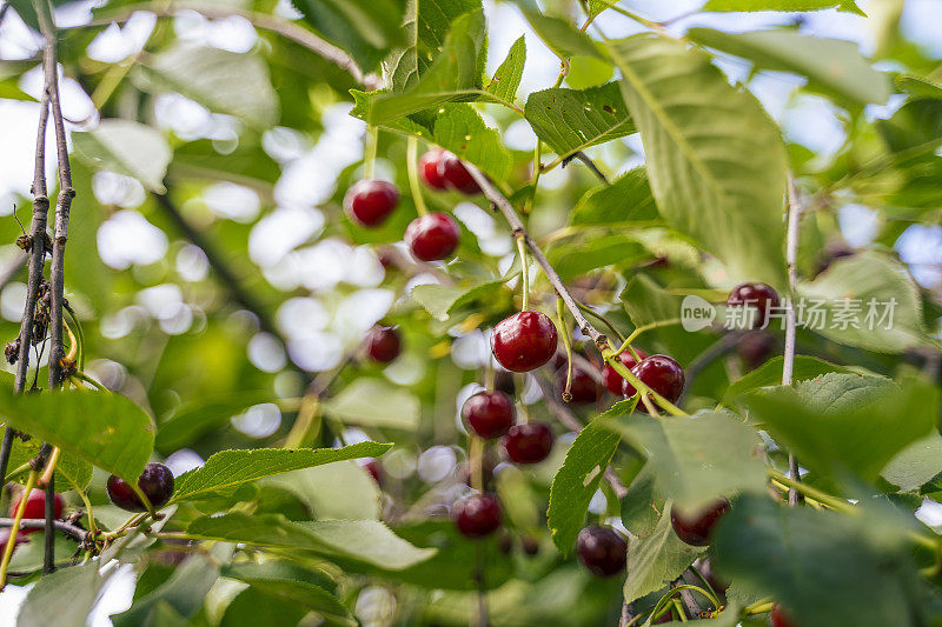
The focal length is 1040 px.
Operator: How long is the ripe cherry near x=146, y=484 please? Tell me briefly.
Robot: Looks like 2.1 centimetres.
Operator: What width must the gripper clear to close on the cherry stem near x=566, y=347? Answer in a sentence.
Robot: It measures about 0.2 centimetres.
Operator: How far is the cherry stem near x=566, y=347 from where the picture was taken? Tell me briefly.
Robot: Approximately 31.0 centimetres.
